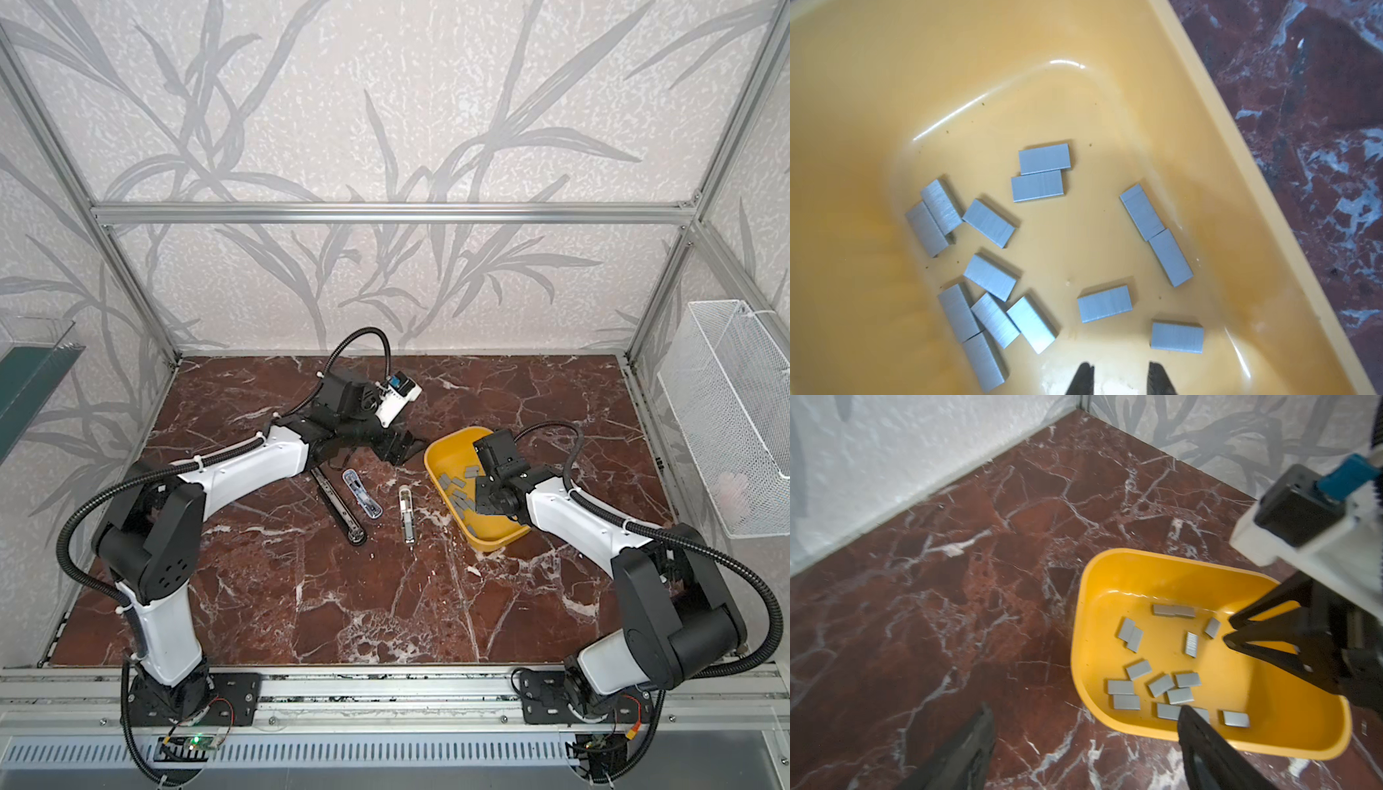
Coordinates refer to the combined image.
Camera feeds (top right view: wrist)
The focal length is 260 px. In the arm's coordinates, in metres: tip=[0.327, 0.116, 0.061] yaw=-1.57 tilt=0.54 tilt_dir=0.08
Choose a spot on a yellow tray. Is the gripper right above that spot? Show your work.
Yellow tray: at (1219, 109)
Spot straight below the gripper: (1118, 331)
Error right in the image ≈ 0.033 m
Error up in the image ≈ 0.083 m
Image right, in the arm's axes = (cos(yaw), sin(yaw)) = (cos(-1.57), sin(-1.57)) = (0.001, -1.000)
Image up, in the arm's axes = (-sin(yaw), cos(yaw)) = (1.000, 0.001)
Move = error right × image right + error up × image up = 0.033 × (0.001, -1.000) + 0.083 × (1.000, 0.001) = (0.083, -0.033) m
Target = tip + move = (0.327, 0.116) + (0.083, -0.033) = (0.410, 0.083) m
Distance to move = √(0.083² + (-0.033)²) = 0.089 m
Lined up (within 0.02 m)? 0.089 ≥ 0.02, so no
